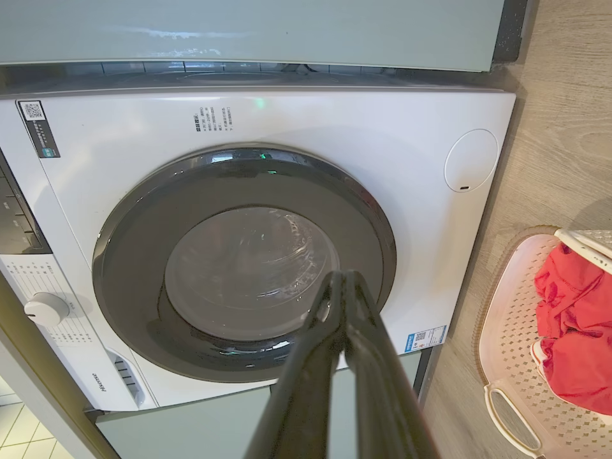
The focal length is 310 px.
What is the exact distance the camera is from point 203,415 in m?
0.728

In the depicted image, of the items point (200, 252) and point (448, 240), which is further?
point (448, 240)

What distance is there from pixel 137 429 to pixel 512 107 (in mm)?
991

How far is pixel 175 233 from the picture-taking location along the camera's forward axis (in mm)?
485

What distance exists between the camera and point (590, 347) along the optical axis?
1.154 feet

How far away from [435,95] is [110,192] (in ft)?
1.615

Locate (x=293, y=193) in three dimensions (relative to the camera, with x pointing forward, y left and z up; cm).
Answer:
(46.6, 1.8, 5.3)

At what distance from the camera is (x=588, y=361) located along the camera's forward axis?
35.6cm

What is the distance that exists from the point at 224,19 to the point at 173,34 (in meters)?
0.065

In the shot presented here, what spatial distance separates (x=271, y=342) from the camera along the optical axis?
2.140ft

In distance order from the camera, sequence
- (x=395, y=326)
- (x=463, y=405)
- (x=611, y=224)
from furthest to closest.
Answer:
1. (x=463, y=405)
2. (x=395, y=326)
3. (x=611, y=224)

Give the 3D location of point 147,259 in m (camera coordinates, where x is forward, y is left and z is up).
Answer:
(0.495, 0.236, -0.044)

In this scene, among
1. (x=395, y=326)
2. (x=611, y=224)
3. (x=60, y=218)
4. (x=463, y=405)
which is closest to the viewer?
(x=611, y=224)

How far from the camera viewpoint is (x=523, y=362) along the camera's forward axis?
465 millimetres

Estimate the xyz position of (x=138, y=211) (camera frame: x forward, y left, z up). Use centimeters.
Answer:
(44.4, 22.4, 2.5)

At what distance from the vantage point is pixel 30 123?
0.407m

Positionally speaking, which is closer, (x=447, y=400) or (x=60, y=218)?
(x=60, y=218)

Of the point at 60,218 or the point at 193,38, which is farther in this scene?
the point at 60,218

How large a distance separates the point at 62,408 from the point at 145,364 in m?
0.167

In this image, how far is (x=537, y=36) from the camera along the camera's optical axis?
46.8 cm

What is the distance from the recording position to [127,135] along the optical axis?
1.404ft

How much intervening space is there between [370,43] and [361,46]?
0.013 meters

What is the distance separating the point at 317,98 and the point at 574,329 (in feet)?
1.558
